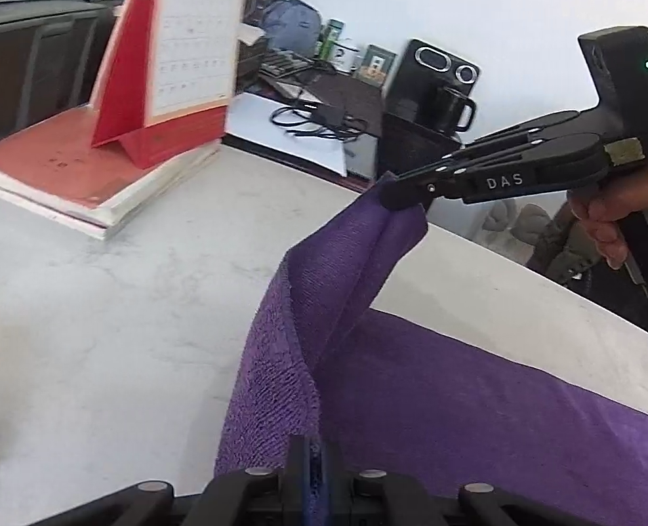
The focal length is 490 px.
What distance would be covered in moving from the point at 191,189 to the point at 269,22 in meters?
1.389

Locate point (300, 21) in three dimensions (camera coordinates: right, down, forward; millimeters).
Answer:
(-80, -896, 1650)

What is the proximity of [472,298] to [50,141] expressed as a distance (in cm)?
49.2

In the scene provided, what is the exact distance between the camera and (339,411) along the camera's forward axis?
1.061ft

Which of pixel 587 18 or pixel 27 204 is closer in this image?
pixel 27 204

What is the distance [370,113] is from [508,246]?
1.191m

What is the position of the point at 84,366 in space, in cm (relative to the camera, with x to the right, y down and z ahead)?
(-15.4, 6.3, 28.1)

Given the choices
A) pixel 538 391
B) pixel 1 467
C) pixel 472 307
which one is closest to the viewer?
pixel 1 467

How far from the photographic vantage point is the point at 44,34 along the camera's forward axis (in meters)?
0.415

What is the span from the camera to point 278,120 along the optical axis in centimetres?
88.2

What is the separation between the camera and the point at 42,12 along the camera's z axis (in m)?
0.410

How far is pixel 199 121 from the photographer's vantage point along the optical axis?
0.528m

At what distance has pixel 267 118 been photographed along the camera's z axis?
0.882 m

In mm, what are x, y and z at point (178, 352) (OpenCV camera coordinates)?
(-101, 60, 322)

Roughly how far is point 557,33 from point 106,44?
185.1 centimetres

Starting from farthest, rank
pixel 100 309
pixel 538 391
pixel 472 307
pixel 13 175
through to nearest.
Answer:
1. pixel 472 307
2. pixel 538 391
3. pixel 13 175
4. pixel 100 309

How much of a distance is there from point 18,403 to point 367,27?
1967 mm

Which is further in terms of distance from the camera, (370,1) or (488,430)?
(370,1)

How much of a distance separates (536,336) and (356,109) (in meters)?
0.888

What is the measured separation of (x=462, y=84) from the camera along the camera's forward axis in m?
1.818

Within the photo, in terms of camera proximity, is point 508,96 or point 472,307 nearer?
point 472,307

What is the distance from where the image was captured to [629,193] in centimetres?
23.1

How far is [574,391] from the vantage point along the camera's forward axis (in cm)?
44.9
